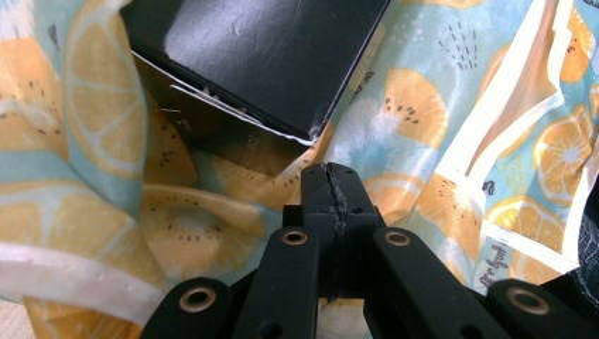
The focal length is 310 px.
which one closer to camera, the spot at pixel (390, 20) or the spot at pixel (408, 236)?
the spot at pixel (408, 236)
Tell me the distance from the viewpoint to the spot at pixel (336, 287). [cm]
8.1 centimetres
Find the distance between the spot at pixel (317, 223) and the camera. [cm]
7.8 centimetres
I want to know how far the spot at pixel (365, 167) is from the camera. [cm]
11.3 centimetres
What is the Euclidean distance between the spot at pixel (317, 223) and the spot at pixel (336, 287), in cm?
1.8 centimetres
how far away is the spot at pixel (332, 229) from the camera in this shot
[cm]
7.8 centimetres
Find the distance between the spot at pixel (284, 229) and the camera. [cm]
7.5 centimetres
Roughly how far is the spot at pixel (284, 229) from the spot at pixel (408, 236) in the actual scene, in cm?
3.0 centimetres
